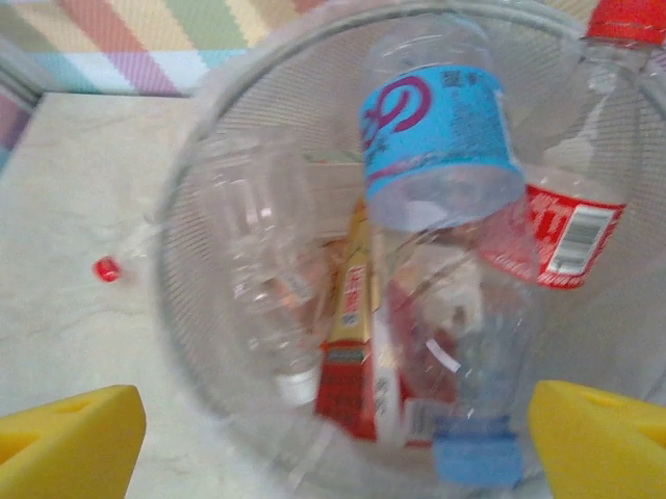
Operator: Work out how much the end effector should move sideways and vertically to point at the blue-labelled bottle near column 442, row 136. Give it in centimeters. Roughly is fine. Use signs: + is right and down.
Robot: [4, -4]
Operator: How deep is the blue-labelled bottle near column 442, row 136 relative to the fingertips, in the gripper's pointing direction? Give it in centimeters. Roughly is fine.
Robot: 10
